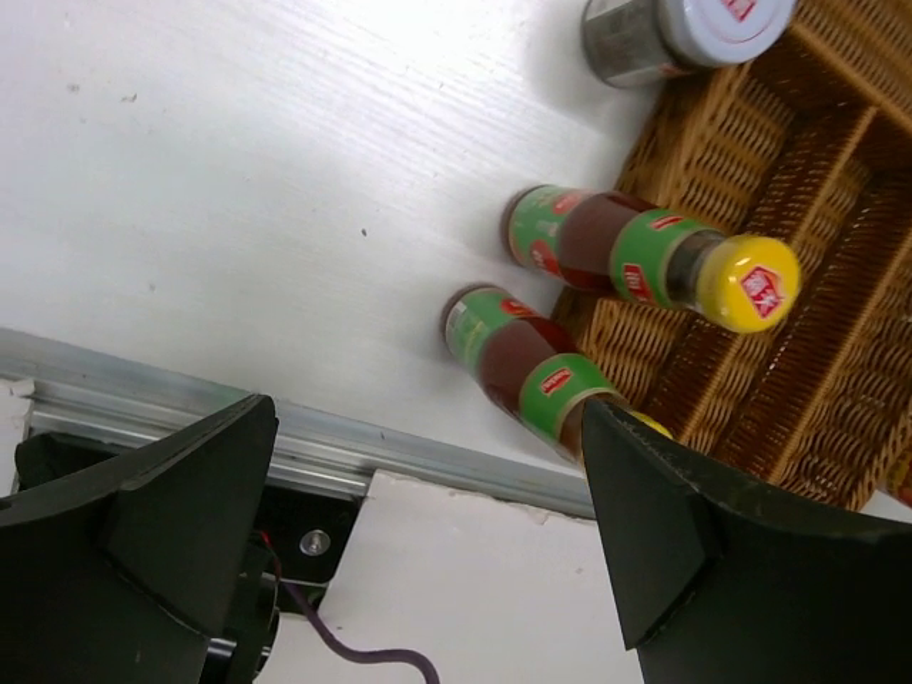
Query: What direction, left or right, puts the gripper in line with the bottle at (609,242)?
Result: Right.
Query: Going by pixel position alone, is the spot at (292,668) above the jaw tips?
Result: No.
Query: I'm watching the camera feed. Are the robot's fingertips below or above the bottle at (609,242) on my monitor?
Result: Below.
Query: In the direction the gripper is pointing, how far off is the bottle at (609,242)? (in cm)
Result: 10.6 cm.
